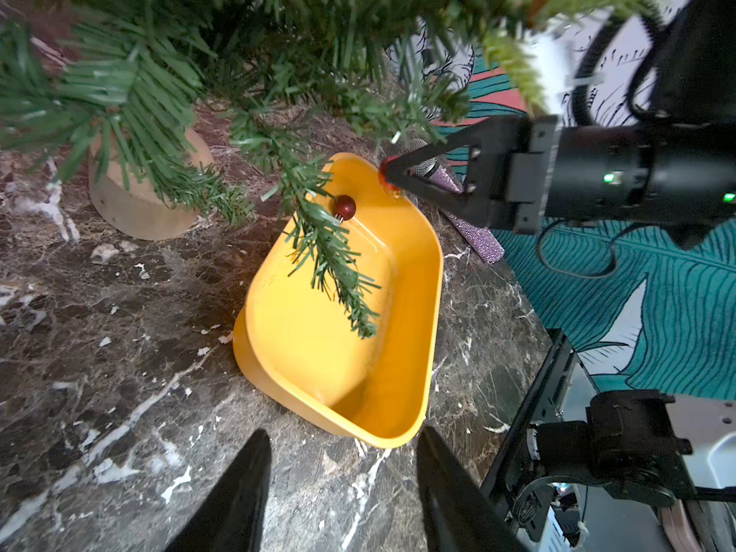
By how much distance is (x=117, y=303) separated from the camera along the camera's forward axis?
19.6 centimetres

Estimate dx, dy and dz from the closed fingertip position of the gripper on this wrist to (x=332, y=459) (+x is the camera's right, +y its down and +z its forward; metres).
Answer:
(-0.022, 0.092, 0.158)

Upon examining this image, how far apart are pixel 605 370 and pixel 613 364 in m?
0.02

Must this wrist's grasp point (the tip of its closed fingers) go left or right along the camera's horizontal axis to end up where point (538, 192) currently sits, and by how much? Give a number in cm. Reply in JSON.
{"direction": "right", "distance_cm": 10.6}

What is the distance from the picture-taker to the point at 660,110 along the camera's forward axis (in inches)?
7.05

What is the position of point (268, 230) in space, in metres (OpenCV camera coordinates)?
(-0.100, -0.043, 0.298)

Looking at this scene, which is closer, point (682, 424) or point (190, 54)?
point (190, 54)

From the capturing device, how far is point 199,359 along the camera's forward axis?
0.712 ft

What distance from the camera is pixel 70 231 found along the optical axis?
0.635 ft

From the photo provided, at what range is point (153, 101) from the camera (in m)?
0.09

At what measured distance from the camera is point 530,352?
1.796 ft

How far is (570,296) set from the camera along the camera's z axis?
2.125ft

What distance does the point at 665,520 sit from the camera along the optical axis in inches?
22.91

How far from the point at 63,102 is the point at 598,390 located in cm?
83.5

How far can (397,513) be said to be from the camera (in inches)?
10.81

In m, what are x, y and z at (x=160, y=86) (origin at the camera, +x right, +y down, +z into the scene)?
(-0.062, -0.053, 0.086)

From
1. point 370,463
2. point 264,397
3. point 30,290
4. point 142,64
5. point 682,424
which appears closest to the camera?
point 142,64

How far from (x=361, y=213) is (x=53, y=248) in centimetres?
27.9

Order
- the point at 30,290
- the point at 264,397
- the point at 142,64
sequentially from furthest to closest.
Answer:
the point at 264,397, the point at 30,290, the point at 142,64

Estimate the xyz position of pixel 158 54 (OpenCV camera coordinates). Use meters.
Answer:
(-0.062, -0.061, 0.085)

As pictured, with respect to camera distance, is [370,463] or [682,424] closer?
[370,463]

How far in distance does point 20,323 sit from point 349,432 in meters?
0.20

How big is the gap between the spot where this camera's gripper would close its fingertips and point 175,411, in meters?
0.16

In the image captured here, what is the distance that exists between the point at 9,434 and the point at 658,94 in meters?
0.38

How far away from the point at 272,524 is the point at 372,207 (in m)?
0.29

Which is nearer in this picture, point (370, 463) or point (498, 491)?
point (370, 463)

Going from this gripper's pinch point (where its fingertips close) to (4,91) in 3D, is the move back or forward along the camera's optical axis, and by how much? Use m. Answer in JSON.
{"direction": "back", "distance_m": 0.023}
